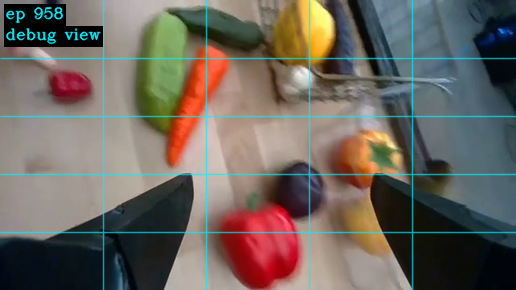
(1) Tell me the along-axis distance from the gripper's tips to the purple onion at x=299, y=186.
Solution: around 16.4 cm
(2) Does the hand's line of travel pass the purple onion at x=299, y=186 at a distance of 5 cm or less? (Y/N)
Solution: N
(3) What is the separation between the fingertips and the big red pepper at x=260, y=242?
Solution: around 14.7 cm
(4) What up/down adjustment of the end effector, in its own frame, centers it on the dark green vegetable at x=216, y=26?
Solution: up: 7.9 cm
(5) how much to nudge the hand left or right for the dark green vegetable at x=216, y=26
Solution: left: 6.0 cm
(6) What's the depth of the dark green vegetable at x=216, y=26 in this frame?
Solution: around 31.7 cm
